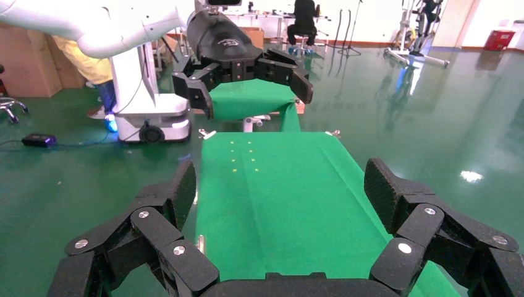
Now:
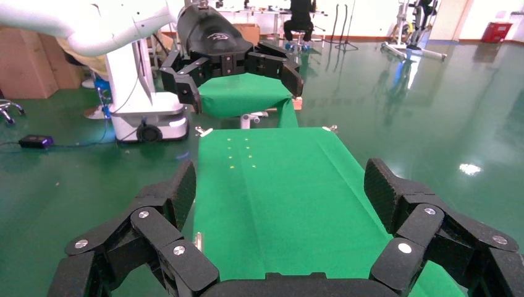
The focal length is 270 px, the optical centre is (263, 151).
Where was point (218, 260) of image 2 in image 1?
[220, 262]
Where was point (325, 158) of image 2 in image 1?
[328, 162]
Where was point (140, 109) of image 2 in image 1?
[143, 110]
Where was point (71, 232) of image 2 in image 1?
[72, 232]
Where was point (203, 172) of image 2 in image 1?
[206, 175]
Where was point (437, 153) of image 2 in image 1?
[438, 160]
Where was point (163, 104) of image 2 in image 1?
[166, 105]
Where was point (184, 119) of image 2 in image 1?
[187, 120]
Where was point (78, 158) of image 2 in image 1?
[80, 158]
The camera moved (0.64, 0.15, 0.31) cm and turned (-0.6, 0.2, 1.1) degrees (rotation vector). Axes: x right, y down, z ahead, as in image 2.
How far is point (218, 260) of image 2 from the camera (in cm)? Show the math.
In image 1: (220, 262)
Lens distortion: small
Corrected for the turn = (220, 262) rotated by (0.6, -0.2, -1.1) degrees = (221, 260)
Shift in x = 221 - 218 = 3 px, too small to triangulate
Depth ≈ 58.1 cm
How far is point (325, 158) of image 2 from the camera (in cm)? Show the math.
In image 1: (328, 162)
Lens distortion: small
Corrected for the turn = (328, 162) rotated by (0.6, -0.2, -1.1) degrees = (327, 158)
Shift in x = 327 - 325 = 2 px, too small to triangulate
Depth ≈ 91.8 cm
